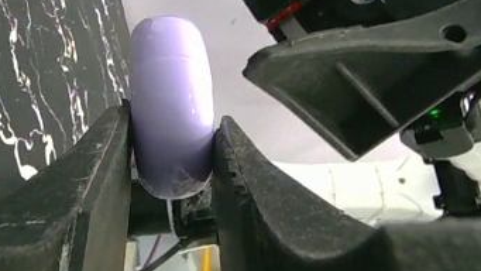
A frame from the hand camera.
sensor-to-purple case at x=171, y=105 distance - 5 inches
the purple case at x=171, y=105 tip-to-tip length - 2 inches
